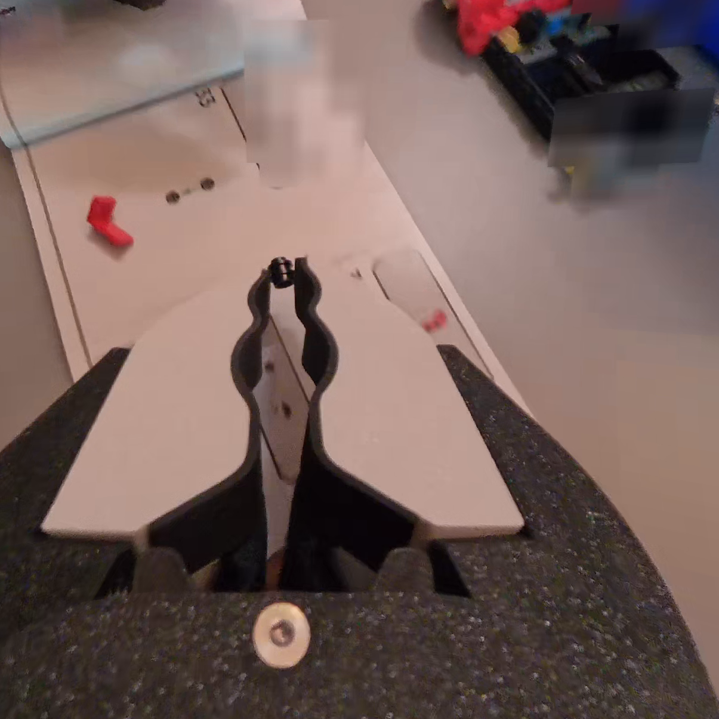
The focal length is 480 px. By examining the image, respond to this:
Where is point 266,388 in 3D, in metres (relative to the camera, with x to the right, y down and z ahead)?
(-0.031, 0.008, 0.152)

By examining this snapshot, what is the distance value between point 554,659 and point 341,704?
2.2 cm

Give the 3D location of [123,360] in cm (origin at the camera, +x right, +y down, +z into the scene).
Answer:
(-4.5, 0.0, 8.7)

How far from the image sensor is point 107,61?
0.165m

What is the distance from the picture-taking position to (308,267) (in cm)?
11.8

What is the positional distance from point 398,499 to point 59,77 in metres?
0.198

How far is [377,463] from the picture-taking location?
0.075 metres

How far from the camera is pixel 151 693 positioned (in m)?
0.047

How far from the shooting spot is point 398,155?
0.180 meters

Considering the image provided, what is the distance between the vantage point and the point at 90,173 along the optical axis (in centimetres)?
16.2

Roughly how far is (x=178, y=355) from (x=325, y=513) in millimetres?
40

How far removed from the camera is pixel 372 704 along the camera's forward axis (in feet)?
0.163

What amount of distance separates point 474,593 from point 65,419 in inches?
2.54

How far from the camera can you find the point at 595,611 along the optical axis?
63 millimetres

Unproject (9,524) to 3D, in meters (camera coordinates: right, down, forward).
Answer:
(-0.047, 0.022, 0.061)

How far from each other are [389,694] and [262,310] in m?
0.086

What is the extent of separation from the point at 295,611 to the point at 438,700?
0.051 feet

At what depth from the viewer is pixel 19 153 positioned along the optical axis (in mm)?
160
